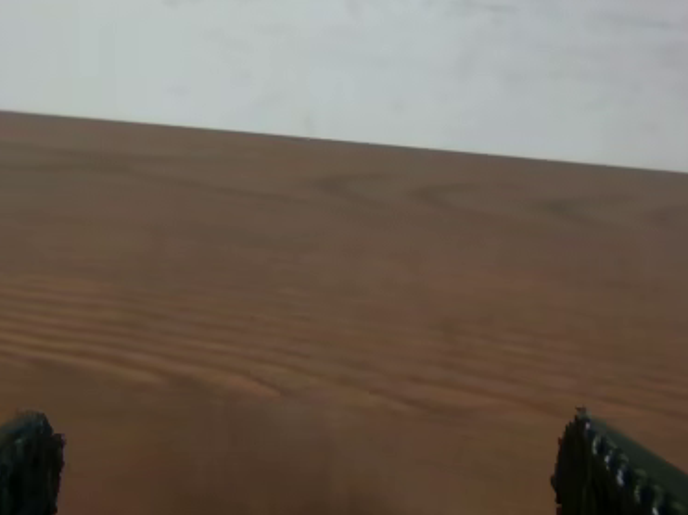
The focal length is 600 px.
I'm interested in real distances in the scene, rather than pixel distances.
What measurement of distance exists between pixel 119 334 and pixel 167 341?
3.0 cm

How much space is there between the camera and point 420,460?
0.297 meters

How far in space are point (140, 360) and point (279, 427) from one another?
0.091m

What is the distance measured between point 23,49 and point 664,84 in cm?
62.7

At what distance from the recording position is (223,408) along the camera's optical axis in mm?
312

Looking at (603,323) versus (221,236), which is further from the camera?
(221,236)

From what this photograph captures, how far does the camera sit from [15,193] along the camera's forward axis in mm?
480

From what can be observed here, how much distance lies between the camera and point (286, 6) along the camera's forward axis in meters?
0.547

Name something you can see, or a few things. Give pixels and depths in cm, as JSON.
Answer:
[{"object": "pale wall", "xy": [364, 12], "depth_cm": 54.8}]

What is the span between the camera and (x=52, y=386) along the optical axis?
0.314 metres

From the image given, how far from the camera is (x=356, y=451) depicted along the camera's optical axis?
0.299m

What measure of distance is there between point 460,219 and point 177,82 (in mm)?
314

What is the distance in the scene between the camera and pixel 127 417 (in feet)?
0.989

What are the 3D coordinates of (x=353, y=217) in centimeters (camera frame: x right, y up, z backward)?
(0.7, 3.2, -48.8)

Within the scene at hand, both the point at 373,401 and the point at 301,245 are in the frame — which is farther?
the point at 301,245

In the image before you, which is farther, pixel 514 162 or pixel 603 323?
pixel 514 162

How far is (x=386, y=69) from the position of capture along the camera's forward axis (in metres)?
0.575

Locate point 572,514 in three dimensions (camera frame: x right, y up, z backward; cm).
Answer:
(3.5, -3.9, -9.5)
